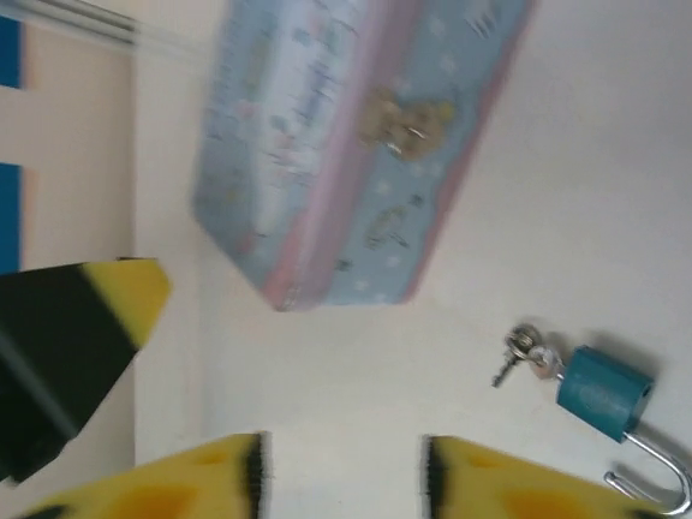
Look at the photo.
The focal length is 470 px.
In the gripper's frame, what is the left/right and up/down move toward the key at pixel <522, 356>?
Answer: right by 7.2 cm, then down by 3.8 cm
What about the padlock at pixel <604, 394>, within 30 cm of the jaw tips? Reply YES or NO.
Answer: YES
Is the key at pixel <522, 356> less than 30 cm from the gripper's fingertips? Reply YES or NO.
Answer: YES
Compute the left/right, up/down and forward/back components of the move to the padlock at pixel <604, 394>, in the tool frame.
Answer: right by 8.6 cm, then down by 2.9 cm, then forward by 5.5 cm
